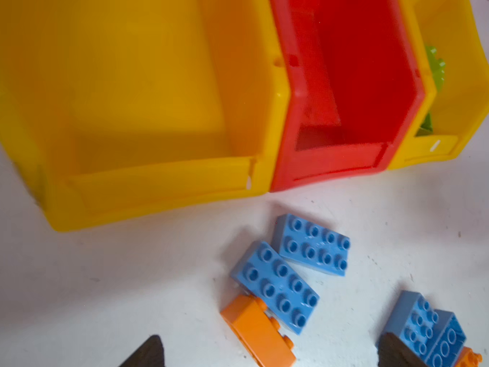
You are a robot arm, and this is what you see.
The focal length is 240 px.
Q1. Relative to the photo, should the red container located at <355, 83> be pushed down or up so it arrives at the orange lego located at <269, 346>?
Options: down | up
A1. down

Q2. Toward which side of the image, left or right, must the red container located at <355, 83> move to be horizontally centred?
Options: right | left
A2. left

Q3. is the orange lego located at <269, 346> farther from the camera than the red container located at <355, 83> or closer? one word please
Options: closer | farther
A3. closer

Q4. To place the blue brick located at <262, 271> at the red container located at <355, 83>, would a person move it down or up in the picture?
Options: up | down
A4. up

Q5. In the photo, does the blue brick located at <262, 271> lie right or left of the red container located at <355, 83>?
Options: left | right
A5. left

